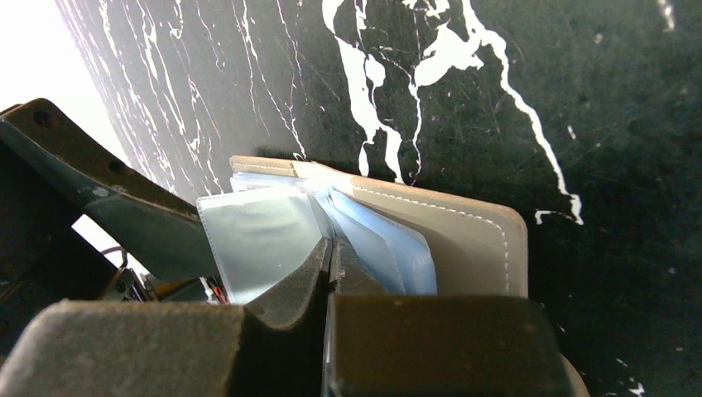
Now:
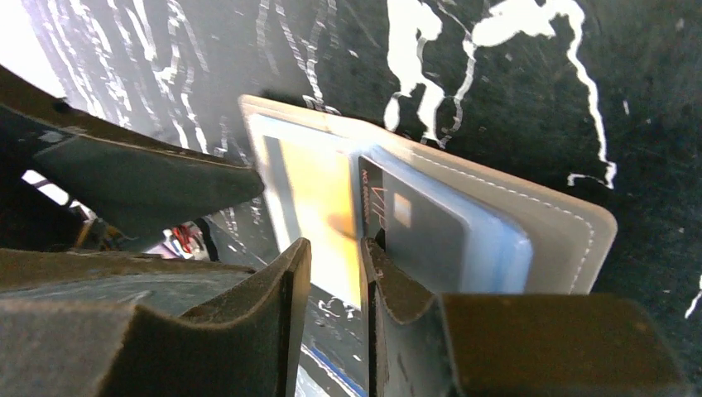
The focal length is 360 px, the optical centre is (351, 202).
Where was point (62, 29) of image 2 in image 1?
[126, 116]
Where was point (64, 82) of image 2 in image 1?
[131, 160]
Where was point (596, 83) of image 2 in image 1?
[535, 111]
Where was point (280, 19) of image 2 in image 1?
[266, 86]
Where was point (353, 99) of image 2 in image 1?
[330, 152]
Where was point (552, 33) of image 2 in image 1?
[481, 64]
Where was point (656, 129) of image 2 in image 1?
[608, 153]
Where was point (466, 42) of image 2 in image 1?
[411, 86]
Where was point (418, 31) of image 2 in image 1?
[368, 79]
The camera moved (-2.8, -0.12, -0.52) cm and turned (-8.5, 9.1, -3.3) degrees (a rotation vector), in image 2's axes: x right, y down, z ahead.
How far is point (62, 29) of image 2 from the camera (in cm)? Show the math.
Match in image 1: (126, 116)
Lens distortion: small
Corrected for the turn = (126, 116) rotated by (8.5, -9.1, 3.3) degrees = (29, 24)
Disparity in x = 29 − 62 = -33 px
Pixels from centre = 29 − 351 = -322 px
Depth = (focal length × move right − pixels from centre × move ahead) / disparity = (360 × (-2.8) − (-322) × (-0.52)) / (-33) = (-1008 − 167.44) / (-33) = -1175.44 / (-33) = 35.6 cm
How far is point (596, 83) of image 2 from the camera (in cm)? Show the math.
Match in image 1: (535, 111)
Lens distortion: small
Corrected for the turn = (535, 111) rotated by (8.5, -9.1, 3.3) degrees = (480, 69)
Disparity in x = 480 − 596 = -116 px
Pixels from centre = 480 − 351 = 129 px
Depth = (focal length × move right − pixels from centre × move ahead) / disparity = (360 × (-2.8) − 129 × (-0.52)) / (-116) = (-1008 − (-67.08)) / (-116) = -940.92 / (-116) = 8.1 cm
